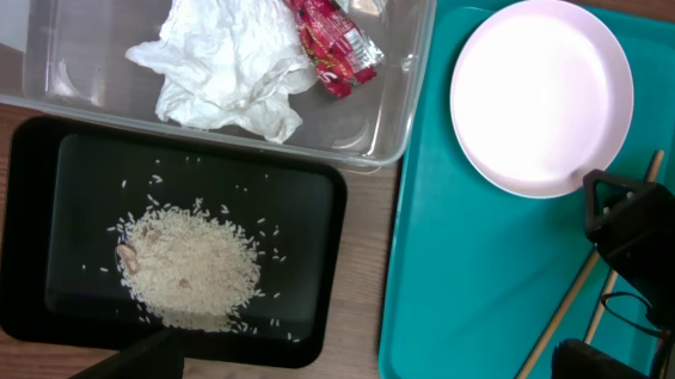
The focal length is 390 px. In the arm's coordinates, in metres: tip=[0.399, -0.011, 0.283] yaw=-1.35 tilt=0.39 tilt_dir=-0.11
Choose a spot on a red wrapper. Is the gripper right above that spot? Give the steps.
Red wrapper: at (345, 54)
Spot straight below the gripper: (328, 226)
Error right in the image ~ 0.013 m
Error up in the image ~ 0.155 m
Image right, in the arm's axes = (cos(yaw), sin(yaw)) = (cos(-1.35), sin(-1.35)) = (0.219, -0.976)
Image up, in the arm's axes = (-sin(yaw), cos(yaw)) = (0.976, 0.219)
Move = error right * image right + error up * image up = 0.013 * (0.219, -0.976) + 0.155 * (0.976, 0.219) = (0.154, 0.021) m
Target = tip + move = (0.399, -0.011) + (0.154, 0.021) = (0.553, 0.010) m
Distance to move = sqrt(0.154**2 + 0.021**2) = 0.155 m
Lined up (within 0.02 m)? 0.155 >= 0.02, so no
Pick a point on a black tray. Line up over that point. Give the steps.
Black tray: at (66, 305)
Spot straight below the gripper: (328, 226)
Error right in the image ~ -0.244 m
Error up in the image ~ -0.075 m
Image right, in the arm's axes = (cos(yaw), sin(yaw)) = (cos(-1.35), sin(-1.35)) = (0.219, -0.976)
Image up, in the arm's axes = (-sin(yaw), cos(yaw)) = (0.976, 0.219)
Move = error right * image right + error up * image up = -0.244 * (0.219, -0.976) + (-0.075) * (0.976, 0.219) = (-0.127, 0.222) m
Target = tip + move = (0.399, -0.011) + (-0.127, 0.222) = (0.272, 0.211) m
Distance to move = sqrt((-0.127)**2 + 0.222**2) = 0.256 m
Lined up to begin with (within 0.02 m)? 0.256 >= 0.02, so no
